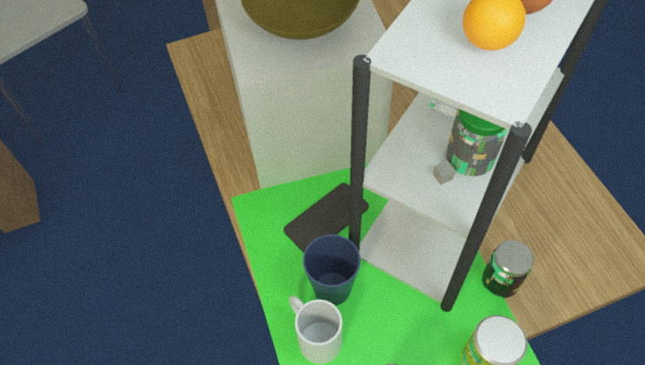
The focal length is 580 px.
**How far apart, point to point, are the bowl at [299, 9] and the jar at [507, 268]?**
~20.7 inches

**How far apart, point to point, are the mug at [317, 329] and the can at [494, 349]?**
~11.0 inches

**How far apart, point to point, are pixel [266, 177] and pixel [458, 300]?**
~15.9 inches

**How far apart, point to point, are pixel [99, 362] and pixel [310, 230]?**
~47.0 inches

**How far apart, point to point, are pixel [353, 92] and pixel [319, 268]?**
~15.8 inches

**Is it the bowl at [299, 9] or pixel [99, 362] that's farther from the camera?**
Pixel [99, 362] sits farther back.

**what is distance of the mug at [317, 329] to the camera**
Estimated at 36.8 inches.

